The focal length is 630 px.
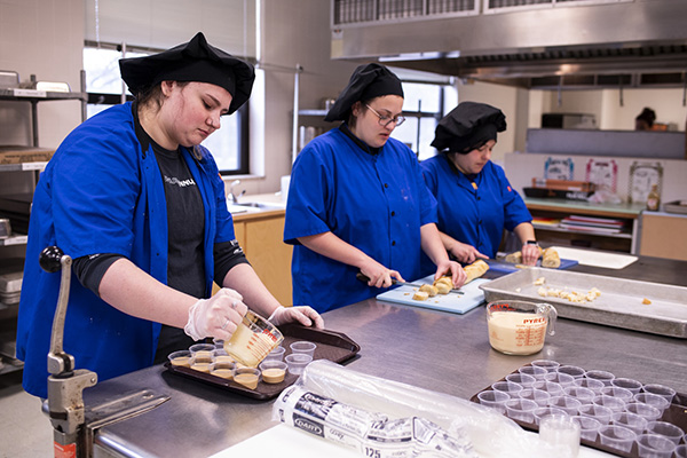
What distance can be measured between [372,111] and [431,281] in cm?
71

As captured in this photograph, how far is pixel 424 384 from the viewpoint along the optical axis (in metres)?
1.47

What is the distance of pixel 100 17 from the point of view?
445 centimetres

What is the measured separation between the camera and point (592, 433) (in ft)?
3.88

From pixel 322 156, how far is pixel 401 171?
41cm

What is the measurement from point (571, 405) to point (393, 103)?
1501 millimetres

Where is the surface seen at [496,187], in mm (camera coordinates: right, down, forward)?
(803, -220, 3322)

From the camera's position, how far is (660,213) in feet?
15.8

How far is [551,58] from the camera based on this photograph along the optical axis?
407 centimetres

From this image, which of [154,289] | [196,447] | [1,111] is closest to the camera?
[196,447]

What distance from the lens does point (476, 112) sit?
3.01 metres

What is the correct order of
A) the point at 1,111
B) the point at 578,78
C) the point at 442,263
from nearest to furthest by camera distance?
the point at 442,263 < the point at 1,111 < the point at 578,78

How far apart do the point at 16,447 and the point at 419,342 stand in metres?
2.24

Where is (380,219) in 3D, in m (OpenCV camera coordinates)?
(0.15, -0.04, 2.53)

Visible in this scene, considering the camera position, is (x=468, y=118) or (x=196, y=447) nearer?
(x=196, y=447)

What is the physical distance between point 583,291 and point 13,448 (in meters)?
2.65

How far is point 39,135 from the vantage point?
13.4ft

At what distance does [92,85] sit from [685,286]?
13.4 feet

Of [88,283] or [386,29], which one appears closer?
[88,283]

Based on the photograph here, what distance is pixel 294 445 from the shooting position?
1.15 meters

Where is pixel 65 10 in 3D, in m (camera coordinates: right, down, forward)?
(-1.82, -1.43, 4.14)

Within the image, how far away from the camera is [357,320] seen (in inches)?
78.7

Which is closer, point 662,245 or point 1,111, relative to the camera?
point 1,111
